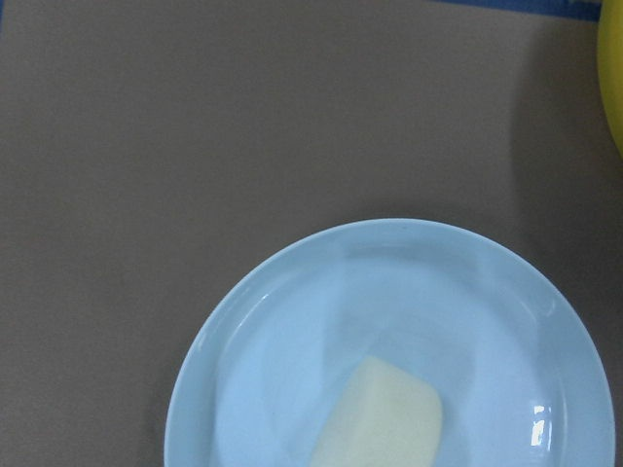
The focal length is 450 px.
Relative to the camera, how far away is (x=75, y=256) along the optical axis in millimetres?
197

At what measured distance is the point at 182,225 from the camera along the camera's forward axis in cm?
20.0

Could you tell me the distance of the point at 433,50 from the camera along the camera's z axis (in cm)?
20.9

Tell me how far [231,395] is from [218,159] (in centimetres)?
10.4

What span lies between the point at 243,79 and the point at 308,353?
0.413ft

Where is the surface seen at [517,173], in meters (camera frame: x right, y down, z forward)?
(0.095, -0.029, 0.209)

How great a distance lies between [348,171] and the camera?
20.5cm

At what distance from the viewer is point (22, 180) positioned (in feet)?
0.647

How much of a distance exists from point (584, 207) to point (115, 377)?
22.5cm

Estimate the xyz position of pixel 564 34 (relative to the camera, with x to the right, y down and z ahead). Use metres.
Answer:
(0.119, -0.096, 0.213)

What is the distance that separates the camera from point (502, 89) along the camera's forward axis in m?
0.211

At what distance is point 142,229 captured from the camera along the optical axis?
0.199 m

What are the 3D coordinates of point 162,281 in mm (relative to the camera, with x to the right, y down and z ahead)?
(-66, 20, 199)

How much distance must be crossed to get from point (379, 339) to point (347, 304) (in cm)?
2.1

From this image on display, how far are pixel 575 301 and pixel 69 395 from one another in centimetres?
23.0

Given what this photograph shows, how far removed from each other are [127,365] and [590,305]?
0.211m

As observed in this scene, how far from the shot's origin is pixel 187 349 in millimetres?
198

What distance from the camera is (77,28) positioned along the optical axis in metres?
0.201
